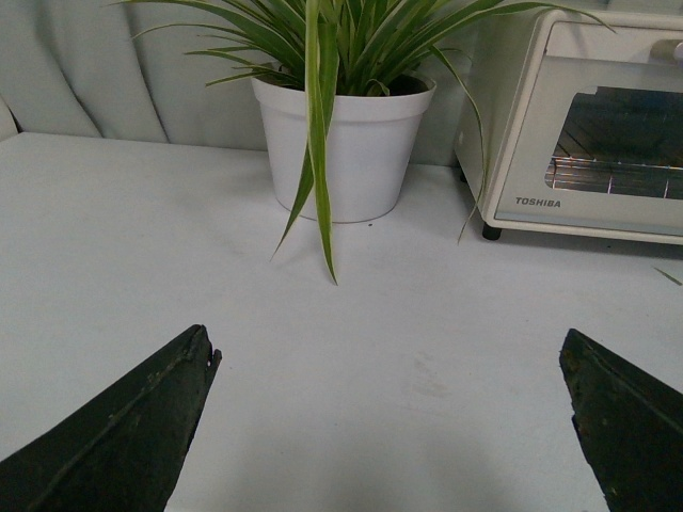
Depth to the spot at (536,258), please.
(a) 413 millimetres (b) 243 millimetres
a
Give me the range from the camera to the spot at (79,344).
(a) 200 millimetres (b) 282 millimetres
b
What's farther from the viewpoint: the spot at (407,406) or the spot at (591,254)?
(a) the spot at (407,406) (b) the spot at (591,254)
b
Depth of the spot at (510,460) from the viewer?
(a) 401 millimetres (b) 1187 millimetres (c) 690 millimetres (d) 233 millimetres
d
